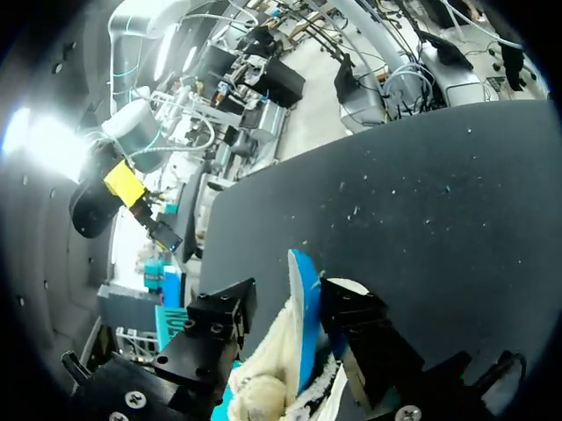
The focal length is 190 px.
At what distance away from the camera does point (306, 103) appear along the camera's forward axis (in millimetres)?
1679

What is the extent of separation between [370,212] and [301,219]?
3.85 inches

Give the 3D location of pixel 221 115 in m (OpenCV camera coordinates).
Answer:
(-0.730, -1.134, 1.779)

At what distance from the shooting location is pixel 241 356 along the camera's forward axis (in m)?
0.276

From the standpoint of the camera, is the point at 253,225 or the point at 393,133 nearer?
the point at 393,133

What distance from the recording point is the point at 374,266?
5.94 inches

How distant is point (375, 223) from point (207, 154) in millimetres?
3462

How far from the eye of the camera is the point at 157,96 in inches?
51.32

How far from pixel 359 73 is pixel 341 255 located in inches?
42.87

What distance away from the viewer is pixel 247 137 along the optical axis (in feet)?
6.981

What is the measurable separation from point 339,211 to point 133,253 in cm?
581.3

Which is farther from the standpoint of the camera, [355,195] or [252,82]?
[252,82]

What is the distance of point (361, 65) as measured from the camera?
2.541ft

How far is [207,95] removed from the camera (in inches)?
74.58

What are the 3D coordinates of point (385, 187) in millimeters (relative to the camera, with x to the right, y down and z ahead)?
(95, -28, 159)

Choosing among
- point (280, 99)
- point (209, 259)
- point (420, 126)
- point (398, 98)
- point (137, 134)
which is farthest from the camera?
point (280, 99)

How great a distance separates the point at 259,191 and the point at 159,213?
6.557ft

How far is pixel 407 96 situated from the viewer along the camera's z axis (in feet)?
2.115

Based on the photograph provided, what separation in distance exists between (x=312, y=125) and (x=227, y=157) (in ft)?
6.246

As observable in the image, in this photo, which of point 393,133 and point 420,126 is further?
point 393,133

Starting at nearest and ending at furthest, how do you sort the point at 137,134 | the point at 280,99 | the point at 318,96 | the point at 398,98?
1. the point at 137,134
2. the point at 398,98
3. the point at 318,96
4. the point at 280,99

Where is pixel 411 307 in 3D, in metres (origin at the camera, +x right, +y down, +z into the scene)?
(0.101, 0.074, 0.112)

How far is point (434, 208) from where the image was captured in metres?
0.118
